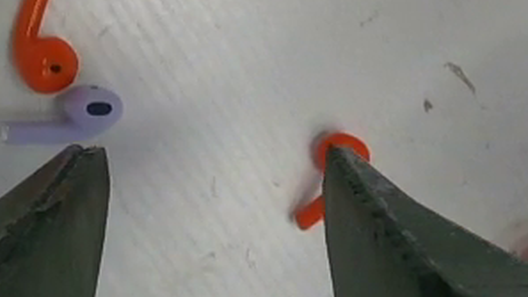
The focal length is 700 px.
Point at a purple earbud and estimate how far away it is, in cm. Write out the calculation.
Pixel: (95, 109)
Edges: (17, 145), (115, 95)
Size in pixels = sqrt((115 - 17)^2 + (145 - 95)^2) = 110 px
Physical size ≈ 3.1 cm
Distance from the camera = focal length * physical size / size in pixels = 700 * 3.1 / 110 = 19.7 cm
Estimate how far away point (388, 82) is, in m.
0.228
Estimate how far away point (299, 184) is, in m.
0.220
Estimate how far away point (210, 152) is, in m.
0.210
